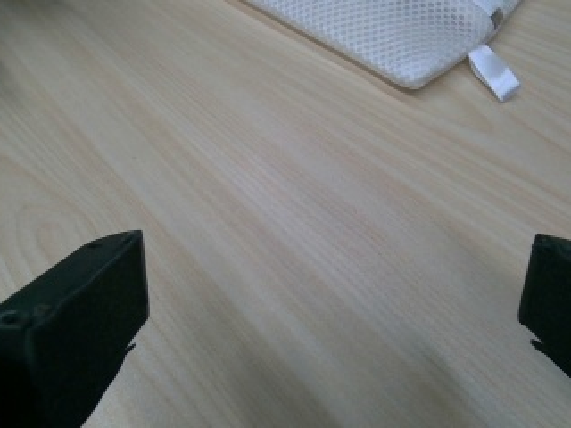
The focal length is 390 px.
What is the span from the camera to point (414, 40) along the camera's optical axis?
0.186m

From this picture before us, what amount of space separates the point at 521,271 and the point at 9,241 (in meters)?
0.188

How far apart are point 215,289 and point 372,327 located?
0.054m

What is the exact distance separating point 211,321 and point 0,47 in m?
0.206

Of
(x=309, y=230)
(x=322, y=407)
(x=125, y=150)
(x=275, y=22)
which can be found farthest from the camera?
(x=275, y=22)

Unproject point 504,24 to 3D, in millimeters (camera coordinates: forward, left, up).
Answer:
(207, -119, 104)

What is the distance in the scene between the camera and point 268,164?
163mm

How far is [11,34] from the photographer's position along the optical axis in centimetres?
22.4

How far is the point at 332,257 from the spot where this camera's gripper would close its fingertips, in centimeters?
2.9

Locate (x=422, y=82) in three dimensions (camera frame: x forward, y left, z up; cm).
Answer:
(17.7, -6.3, 6.1)

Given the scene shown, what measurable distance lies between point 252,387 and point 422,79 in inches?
5.81

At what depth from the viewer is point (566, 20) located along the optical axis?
0.205 meters

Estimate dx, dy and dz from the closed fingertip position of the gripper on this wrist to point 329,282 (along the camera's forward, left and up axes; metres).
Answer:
(0.022, -0.004, -0.017)

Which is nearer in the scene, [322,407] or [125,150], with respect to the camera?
[322,407]

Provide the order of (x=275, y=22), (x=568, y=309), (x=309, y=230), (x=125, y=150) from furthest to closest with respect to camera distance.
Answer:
1. (x=275, y=22)
2. (x=125, y=150)
3. (x=309, y=230)
4. (x=568, y=309)

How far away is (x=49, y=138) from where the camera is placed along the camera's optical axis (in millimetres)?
178

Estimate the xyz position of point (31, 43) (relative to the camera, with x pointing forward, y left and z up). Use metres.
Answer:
(0.218, 0.142, 0.095)

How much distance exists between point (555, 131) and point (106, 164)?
7.67 inches

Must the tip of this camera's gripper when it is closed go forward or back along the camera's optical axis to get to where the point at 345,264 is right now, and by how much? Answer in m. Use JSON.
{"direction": "forward", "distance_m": 0.025}

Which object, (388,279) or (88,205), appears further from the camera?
(88,205)

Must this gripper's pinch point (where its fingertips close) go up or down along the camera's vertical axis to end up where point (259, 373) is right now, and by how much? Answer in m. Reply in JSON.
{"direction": "down", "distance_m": 0.043}

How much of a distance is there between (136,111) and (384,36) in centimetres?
12.6

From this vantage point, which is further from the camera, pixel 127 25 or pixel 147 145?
pixel 127 25

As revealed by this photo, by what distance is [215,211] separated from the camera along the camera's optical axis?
0.152 meters

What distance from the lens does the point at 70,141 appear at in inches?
6.94

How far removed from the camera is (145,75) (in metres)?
0.199

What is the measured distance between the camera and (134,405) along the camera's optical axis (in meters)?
0.116
